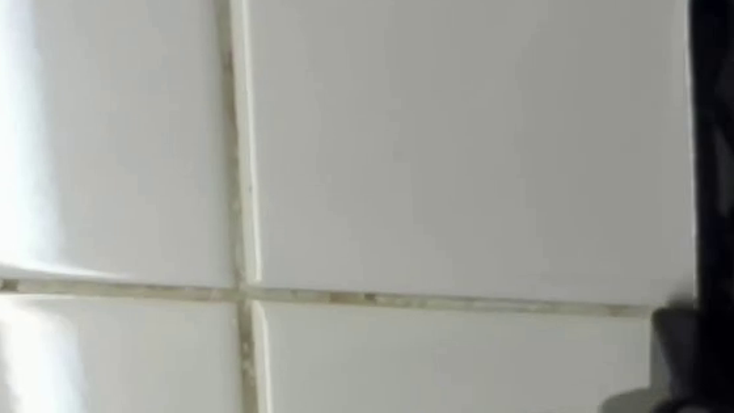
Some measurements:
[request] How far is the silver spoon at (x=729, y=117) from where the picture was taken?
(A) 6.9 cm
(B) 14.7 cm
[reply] B
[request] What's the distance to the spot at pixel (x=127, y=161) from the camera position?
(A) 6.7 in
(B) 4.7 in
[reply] A
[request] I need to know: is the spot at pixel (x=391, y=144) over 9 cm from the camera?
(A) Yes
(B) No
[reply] A
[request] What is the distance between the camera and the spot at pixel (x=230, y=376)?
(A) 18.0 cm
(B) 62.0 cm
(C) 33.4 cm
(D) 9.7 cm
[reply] A
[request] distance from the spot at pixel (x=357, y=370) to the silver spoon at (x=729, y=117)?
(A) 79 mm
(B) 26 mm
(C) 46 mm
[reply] A
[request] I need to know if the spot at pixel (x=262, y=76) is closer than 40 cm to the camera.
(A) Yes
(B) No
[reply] A
